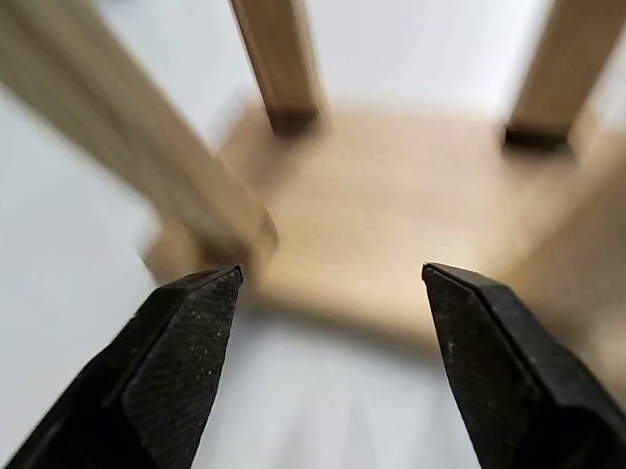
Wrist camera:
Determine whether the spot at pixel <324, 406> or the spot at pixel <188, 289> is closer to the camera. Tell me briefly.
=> I'd say the spot at pixel <188, 289>.
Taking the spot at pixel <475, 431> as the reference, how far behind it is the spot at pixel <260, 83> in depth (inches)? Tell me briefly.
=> My estimate is 5.8 inches.
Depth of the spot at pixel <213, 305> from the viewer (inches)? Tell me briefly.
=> Depth: 3.2 inches.
